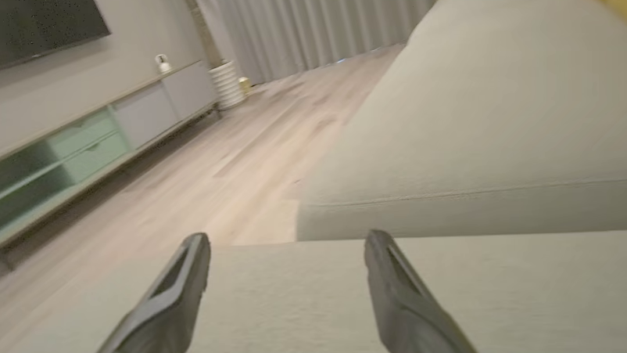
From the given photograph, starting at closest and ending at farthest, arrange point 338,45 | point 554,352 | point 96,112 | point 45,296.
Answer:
point 554,352 < point 45,296 < point 96,112 < point 338,45

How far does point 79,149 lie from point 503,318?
7.721 feet

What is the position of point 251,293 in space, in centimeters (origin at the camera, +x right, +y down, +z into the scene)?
(-5.9, 11.0, 35.2)

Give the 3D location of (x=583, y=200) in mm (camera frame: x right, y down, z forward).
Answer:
(285, 26, 426)

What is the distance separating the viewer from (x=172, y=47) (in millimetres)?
3285

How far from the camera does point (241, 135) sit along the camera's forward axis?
2.511m

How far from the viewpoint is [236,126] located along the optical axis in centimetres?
282.1

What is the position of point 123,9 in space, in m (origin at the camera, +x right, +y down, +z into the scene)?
(-1.434, -1.255, 2.903)

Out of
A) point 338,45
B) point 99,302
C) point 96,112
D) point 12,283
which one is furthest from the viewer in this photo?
point 338,45

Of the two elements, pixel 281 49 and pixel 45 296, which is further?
pixel 281 49

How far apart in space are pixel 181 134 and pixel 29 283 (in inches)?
76.53

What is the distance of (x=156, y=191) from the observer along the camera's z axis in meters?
2.063

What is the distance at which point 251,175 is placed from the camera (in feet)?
5.850

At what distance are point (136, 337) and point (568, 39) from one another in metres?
0.913

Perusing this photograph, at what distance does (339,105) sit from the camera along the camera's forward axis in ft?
7.770

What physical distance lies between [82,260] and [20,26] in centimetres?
153.3

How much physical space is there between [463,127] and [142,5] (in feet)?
10.561

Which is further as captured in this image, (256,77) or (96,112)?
(256,77)

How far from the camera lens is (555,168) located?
0.447 m

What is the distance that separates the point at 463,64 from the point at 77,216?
2220 millimetres

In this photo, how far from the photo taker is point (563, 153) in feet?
1.498

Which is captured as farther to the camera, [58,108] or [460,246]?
[58,108]

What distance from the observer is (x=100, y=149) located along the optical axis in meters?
2.206
